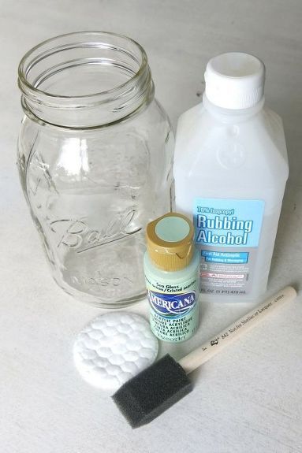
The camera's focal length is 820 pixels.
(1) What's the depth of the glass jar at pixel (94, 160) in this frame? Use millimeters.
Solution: 552 millimeters
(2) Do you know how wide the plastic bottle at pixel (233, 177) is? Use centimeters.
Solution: 6 centimeters
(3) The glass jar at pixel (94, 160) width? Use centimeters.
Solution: 10 centimeters
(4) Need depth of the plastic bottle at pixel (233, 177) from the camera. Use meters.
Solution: 0.46 meters
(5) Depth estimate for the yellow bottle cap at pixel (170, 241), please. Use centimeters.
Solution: 47 centimeters
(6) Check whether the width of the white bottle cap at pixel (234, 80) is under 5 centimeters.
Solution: yes
